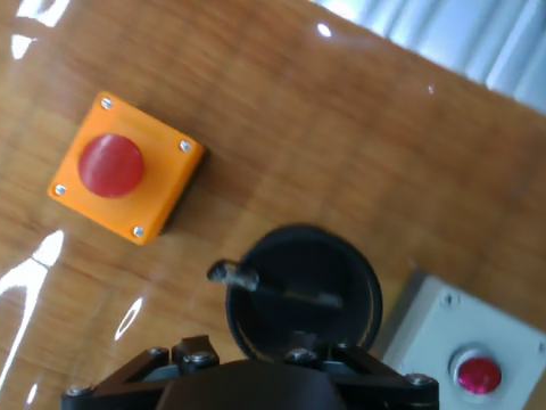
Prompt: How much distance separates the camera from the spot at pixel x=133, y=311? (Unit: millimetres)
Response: Estimated at 396 mm.

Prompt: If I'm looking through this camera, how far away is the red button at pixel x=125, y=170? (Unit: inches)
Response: I'd say 12.0 in.

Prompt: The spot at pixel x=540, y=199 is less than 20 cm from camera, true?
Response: No

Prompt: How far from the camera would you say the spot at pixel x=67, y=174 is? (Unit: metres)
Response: 0.328 m or so.

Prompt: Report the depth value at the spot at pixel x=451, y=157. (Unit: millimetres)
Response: The camera is 386 mm from the spot at pixel x=451, y=157.

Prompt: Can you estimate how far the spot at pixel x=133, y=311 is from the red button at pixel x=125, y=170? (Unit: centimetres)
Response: Roughly 13.8 cm in a straight line.

